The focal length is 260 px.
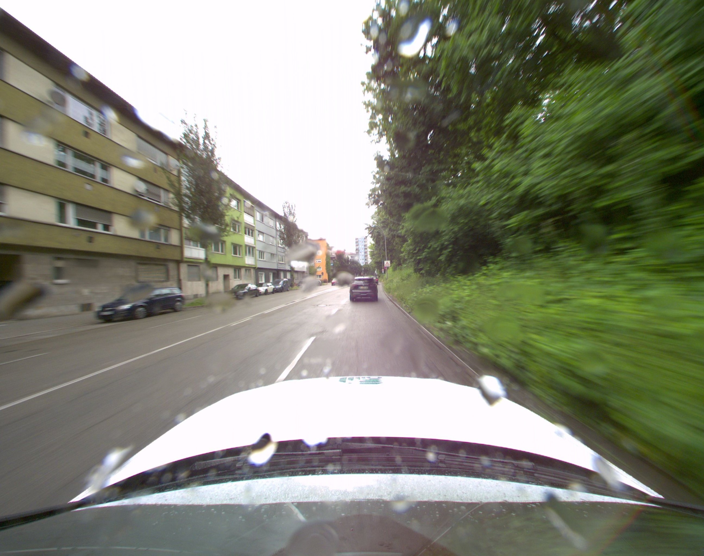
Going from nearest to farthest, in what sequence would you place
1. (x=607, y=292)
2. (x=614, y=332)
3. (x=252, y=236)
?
(x=614, y=332) → (x=607, y=292) → (x=252, y=236)

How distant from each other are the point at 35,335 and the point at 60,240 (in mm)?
6975

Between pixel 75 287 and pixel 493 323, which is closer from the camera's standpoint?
pixel 493 323

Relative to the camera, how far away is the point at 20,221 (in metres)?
11.7

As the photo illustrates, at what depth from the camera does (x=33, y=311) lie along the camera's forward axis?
12406 millimetres

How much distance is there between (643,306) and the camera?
2.38m

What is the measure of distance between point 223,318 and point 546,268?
10.7 meters

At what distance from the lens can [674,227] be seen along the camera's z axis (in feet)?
13.6

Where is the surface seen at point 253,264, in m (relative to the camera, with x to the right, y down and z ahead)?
(-14.49, -1.69, 36.99)

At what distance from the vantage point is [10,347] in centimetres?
702

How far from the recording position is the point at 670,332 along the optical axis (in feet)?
7.33

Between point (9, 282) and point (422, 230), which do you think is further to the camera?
point (9, 282)

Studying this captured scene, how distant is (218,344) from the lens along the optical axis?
20.0 feet

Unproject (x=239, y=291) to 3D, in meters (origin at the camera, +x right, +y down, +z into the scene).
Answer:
(-10.54, 1.36, 23.70)

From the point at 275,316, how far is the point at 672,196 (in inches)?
428

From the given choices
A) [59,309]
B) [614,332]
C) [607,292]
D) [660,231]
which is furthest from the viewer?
[59,309]

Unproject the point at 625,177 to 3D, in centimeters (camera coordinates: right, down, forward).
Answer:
(442, -161, 434)

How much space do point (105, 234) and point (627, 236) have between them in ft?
73.8

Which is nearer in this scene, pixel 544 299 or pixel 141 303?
pixel 544 299

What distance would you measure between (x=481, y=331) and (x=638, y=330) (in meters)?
2.00

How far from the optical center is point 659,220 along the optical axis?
390 cm

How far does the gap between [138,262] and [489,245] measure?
22.1m

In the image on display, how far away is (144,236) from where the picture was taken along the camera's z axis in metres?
19.1
